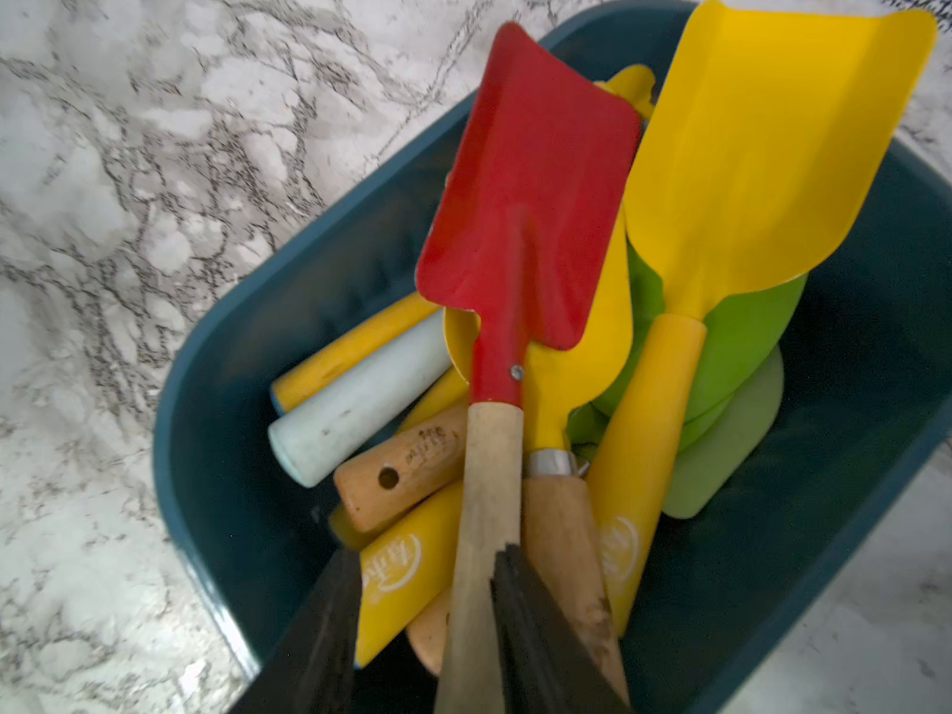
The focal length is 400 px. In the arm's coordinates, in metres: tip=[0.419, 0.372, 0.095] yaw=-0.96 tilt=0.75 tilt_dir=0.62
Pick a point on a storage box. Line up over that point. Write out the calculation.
Storage box: at (892, 340)
Going straight down, the gripper lands at: (430, 549)
Gap right in the image ≈ 0.162 m
Gap up in the image ≈ 0.064 m
Image right, in the arm's axes = (cos(yaw), sin(yaw)) = (cos(-0.96), sin(-0.96)) = (0.574, -0.819)
Image up, in the arm's axes = (-sin(yaw), cos(yaw)) = (0.819, 0.574)
Move = gap right × image right + gap up × image up = 0.162 × (0.574, -0.819) + 0.064 × (0.819, 0.574) = (0.145, -0.096) m
Target = tip + move = (0.419, 0.372) + (0.145, -0.096) = (0.564, 0.276) m
Length of the move = √(0.145² + (-0.096)²) = 0.174 m
Lined up before moving (within 0.02 m)? 0.174 ≥ 0.02, so no
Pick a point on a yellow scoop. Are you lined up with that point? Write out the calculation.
Yellow scoop: at (777, 115)
Going straight down, the gripper lands at: (430, 549)
Gap right in the image ≈ 0.119 m
Gap up in the image ≈ 0.132 m
Image right, in the arm's axes = (cos(yaw), sin(yaw)) = (cos(-0.96), sin(-0.96)) = (0.574, -0.819)
Image up, in the arm's axes = (-sin(yaw), cos(yaw)) = (0.819, 0.574)
Move = gap right × image right + gap up × image up = 0.119 × (0.574, -0.819) + 0.132 × (0.819, 0.574) = (0.176, -0.022) m
Target = tip + move = (0.419, 0.372) + (0.176, -0.022) = (0.595, 0.350) m
Length of the move = √(0.176² + (-0.022)²) = 0.177 m
Lined up (within 0.02 m)? 0.177 ≥ 0.02, so no
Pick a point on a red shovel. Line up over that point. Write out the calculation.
Red shovel: at (511, 259)
Going straight down, the gripper lands at: (430, 549)
Gap right in the image ≈ 0.025 m
Gap up in the image ≈ 0.080 m
Image right, in the arm's axes = (cos(yaw), sin(yaw)) = (cos(-0.96), sin(-0.96)) = (0.574, -0.819)
Image up, in the arm's axes = (-sin(yaw), cos(yaw)) = (0.819, 0.574)
Move = gap right × image right + gap up × image up = 0.025 × (0.574, -0.819) + 0.080 × (0.819, 0.574) = (0.080, 0.025) m
Target = tip + move = (0.419, 0.372) + (0.080, 0.025) = (0.499, 0.397) m
Length of the move = √(0.080² + 0.025²) = 0.084 m
Lined up before moving (within 0.02 m)? 0.084 ≥ 0.02, so no
